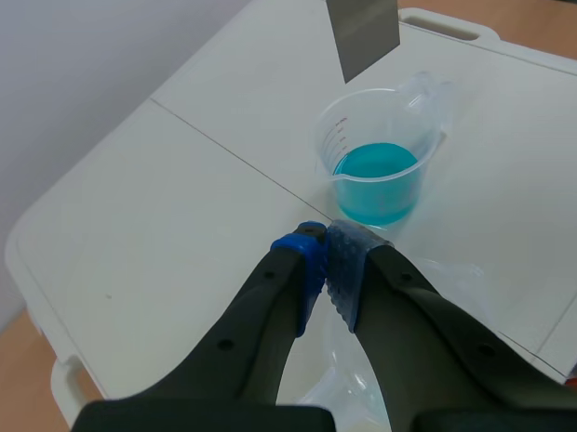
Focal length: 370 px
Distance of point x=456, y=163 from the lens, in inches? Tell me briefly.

From the lens, point x=456, y=163 is about 13.1 inches away.

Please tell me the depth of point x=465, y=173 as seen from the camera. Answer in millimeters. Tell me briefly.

Along the camera's viewing axis, point x=465, y=173 is 325 millimeters out.

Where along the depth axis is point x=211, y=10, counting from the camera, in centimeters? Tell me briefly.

The estimated depth of point x=211, y=10 from the camera is 66.7 centimeters.

